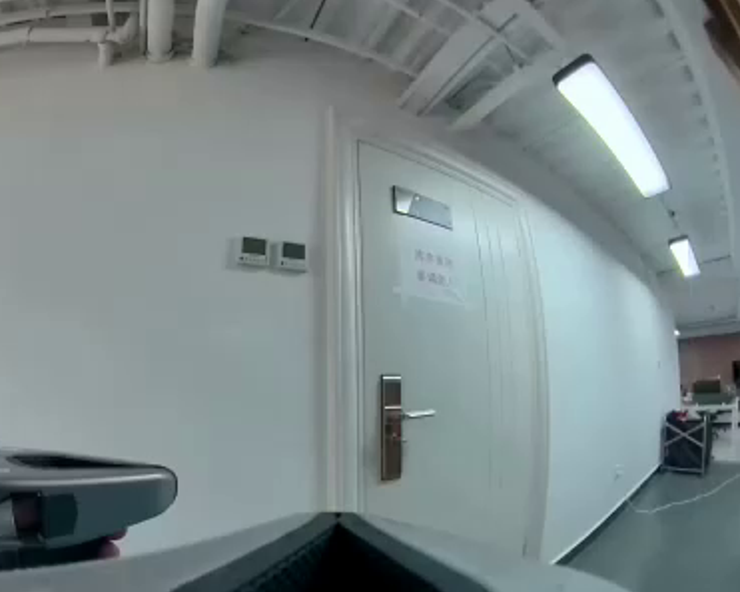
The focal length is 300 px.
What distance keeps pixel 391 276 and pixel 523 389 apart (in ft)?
2.381

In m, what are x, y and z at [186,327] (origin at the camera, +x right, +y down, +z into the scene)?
(-0.445, 0.064, 0.653)

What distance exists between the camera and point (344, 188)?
983 mm

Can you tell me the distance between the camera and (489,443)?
38.81 inches

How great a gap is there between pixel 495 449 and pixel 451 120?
1482mm

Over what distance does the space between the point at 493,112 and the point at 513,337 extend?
123.7 cm

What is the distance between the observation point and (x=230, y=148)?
84.7 cm

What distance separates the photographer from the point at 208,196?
0.775 m

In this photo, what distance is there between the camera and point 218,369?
660 mm

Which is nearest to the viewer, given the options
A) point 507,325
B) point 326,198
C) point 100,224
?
point 100,224

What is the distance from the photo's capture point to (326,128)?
1.037 metres

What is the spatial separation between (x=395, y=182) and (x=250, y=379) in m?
0.846

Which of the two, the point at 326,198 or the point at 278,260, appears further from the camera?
the point at 326,198

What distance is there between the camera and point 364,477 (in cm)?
74.5

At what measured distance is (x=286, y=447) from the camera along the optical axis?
26.59 inches

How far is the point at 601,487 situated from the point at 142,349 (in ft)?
7.344

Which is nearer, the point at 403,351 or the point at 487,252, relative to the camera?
the point at 403,351

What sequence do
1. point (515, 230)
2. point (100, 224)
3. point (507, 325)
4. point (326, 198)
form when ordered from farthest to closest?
point (515, 230), point (507, 325), point (326, 198), point (100, 224)

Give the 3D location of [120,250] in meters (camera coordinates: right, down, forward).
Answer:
(-0.618, -0.144, 0.626)

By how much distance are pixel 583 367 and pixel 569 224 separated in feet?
2.795

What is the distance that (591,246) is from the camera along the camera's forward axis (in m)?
1.792

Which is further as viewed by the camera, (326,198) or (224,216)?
(326,198)

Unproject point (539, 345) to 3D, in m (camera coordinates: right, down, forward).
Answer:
(0.751, 0.195, 1.244)
